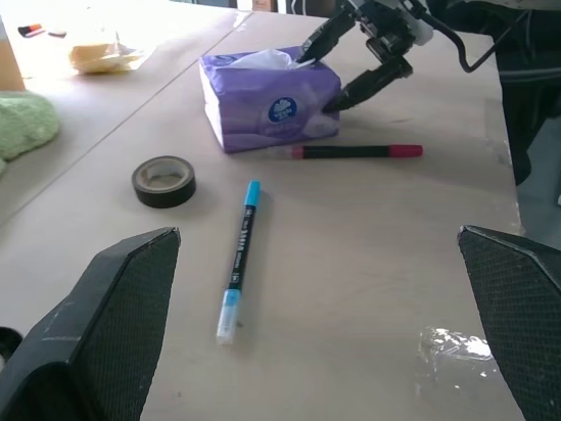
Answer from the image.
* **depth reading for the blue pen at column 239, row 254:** 0.279 m
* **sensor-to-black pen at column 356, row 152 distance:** 0.375 m
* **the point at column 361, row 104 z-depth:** 0.451 m
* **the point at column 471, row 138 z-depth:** 0.406 m
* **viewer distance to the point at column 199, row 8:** 0.687 m
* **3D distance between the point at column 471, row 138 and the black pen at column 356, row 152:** 0.127 m
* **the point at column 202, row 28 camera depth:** 0.623 m
